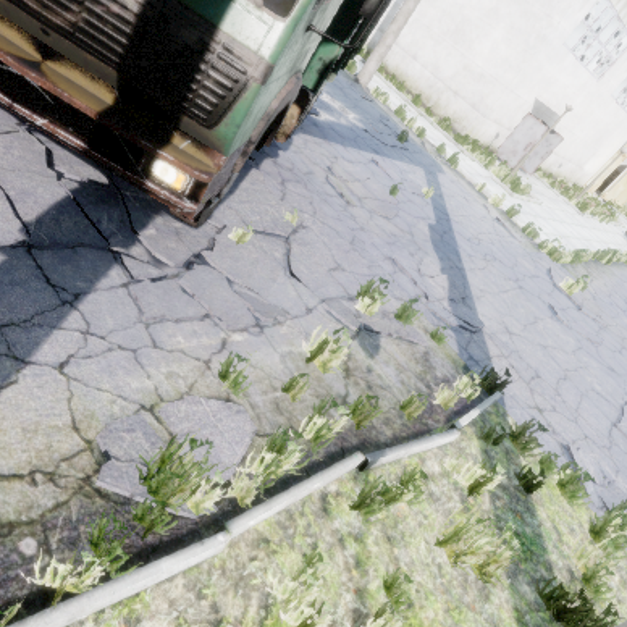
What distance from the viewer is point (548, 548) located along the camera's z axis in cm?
514

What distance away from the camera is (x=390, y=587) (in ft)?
12.2

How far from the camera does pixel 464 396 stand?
629 cm

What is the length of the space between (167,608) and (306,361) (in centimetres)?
250

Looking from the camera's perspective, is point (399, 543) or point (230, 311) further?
point (230, 311)

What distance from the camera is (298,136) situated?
9946 millimetres

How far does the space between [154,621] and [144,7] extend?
3.64 metres

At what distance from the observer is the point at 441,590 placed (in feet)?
13.3

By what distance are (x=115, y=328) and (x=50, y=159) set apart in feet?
7.46

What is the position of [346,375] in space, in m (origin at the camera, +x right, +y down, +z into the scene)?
(0.34, 0.62, 5.32)

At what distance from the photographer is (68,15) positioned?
3311mm

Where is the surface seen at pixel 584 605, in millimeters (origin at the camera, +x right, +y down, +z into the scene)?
(2234, 2389, 4393)

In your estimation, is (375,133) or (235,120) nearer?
(235,120)

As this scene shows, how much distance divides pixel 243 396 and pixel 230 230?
2309mm

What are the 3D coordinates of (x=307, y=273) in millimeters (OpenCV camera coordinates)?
(-68, -503, 6287)

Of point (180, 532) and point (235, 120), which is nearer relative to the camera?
point (180, 532)

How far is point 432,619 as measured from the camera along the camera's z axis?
12.6ft

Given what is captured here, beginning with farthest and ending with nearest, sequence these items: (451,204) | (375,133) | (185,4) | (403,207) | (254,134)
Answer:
(375,133), (451,204), (403,207), (254,134), (185,4)

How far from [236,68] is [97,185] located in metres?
2.50

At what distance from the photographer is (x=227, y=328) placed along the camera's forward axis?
4.82 meters

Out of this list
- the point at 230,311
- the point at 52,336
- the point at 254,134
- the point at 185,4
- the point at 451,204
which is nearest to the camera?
the point at 185,4

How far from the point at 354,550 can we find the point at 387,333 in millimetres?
2900

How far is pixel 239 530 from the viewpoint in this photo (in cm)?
336
